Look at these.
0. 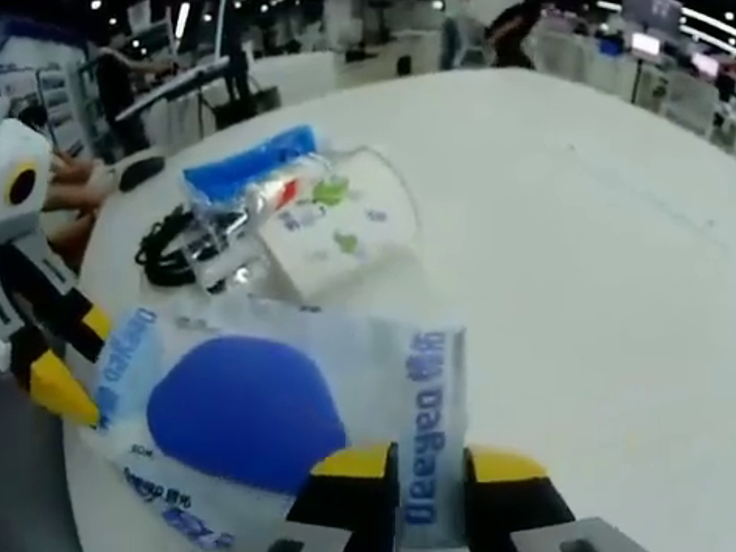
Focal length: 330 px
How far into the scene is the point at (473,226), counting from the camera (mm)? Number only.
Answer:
234
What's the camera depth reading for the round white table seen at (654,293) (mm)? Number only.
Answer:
162
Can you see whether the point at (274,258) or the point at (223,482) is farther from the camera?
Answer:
point at (274,258)
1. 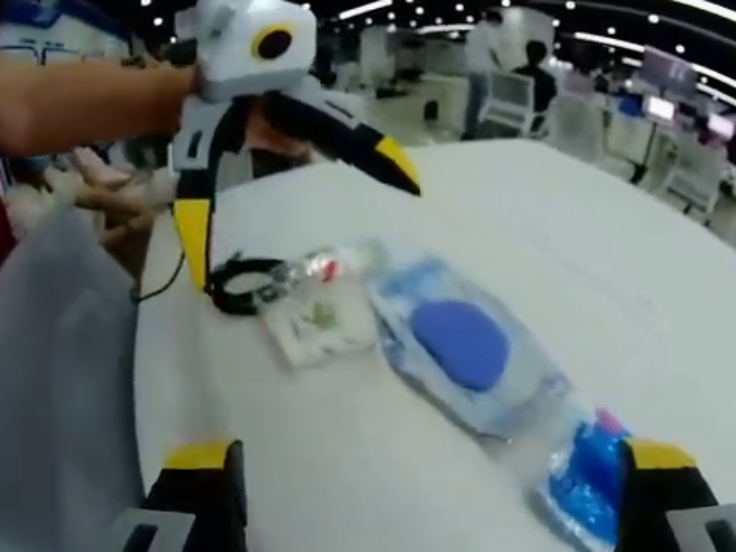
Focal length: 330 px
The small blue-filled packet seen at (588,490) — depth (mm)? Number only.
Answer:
163
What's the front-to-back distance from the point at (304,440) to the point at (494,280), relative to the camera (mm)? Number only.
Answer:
148
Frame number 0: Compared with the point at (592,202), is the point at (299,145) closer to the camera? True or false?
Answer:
false
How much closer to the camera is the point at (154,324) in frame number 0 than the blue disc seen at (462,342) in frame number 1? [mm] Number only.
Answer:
114
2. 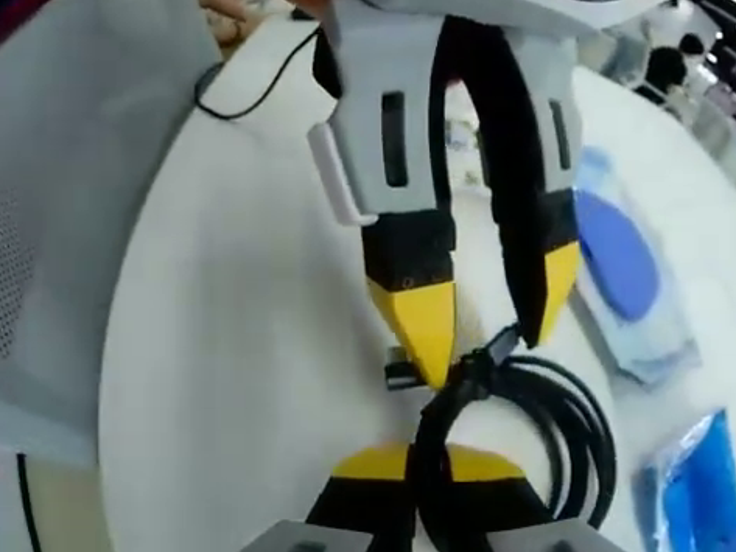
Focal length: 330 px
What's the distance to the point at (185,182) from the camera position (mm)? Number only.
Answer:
202
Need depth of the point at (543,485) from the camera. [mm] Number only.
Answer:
115
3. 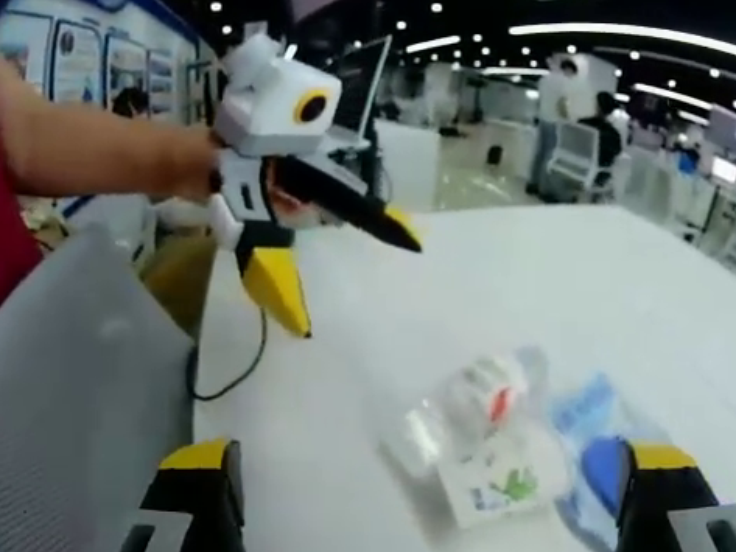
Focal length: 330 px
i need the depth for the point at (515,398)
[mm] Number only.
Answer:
224
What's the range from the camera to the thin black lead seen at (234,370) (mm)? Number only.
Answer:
322
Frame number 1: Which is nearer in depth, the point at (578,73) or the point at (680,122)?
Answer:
point at (680,122)
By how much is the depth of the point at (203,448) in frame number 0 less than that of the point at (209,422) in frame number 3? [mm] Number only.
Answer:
138
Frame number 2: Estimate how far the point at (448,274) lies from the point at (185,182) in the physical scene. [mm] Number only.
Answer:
198
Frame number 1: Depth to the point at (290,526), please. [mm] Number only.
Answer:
181
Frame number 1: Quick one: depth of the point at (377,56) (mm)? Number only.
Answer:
4634
